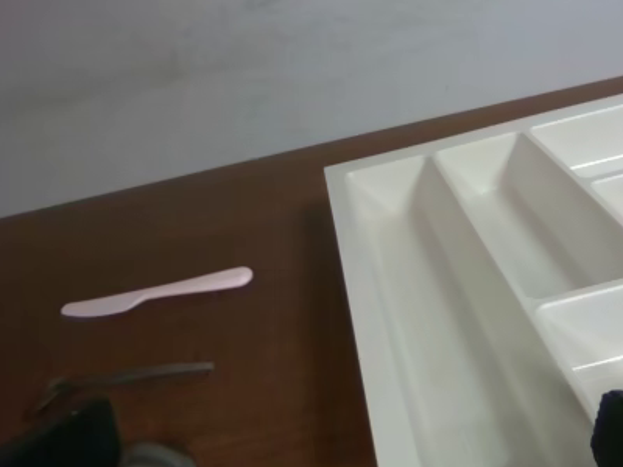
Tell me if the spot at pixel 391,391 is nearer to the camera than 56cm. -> Yep
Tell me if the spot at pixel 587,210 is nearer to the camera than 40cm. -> Yep
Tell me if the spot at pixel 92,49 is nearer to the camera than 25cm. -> Nope
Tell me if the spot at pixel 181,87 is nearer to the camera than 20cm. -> Nope
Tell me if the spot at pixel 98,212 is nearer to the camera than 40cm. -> Nope
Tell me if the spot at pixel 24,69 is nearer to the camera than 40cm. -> Nope
